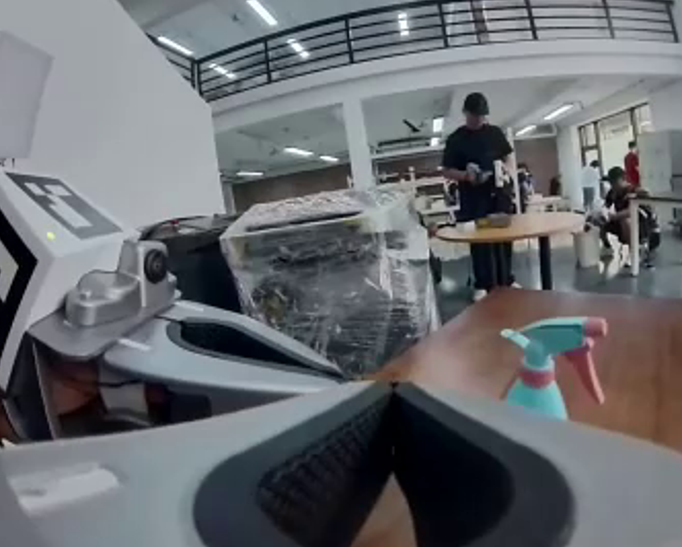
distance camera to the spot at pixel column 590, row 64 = 2.70 meters
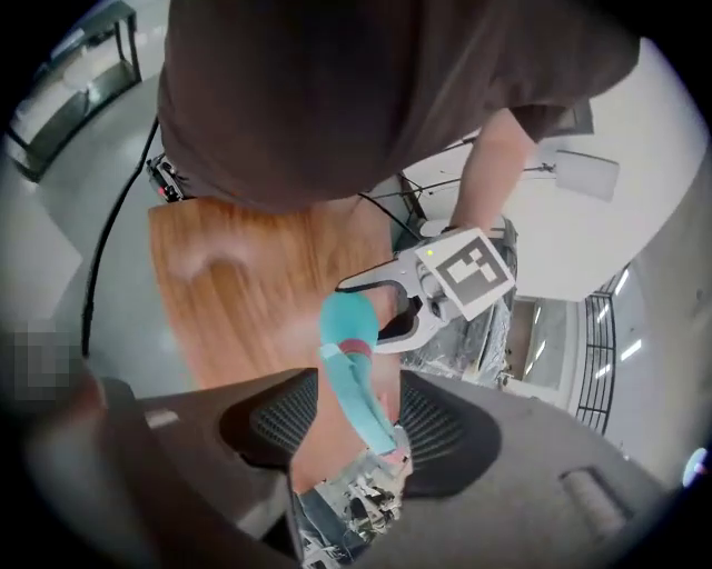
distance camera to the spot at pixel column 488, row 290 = 0.14 meters
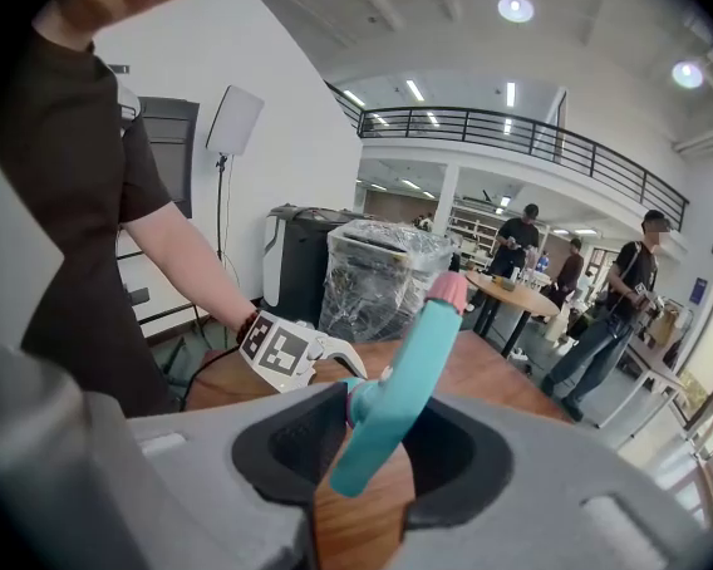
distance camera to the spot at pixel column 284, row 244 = 1.31 meters
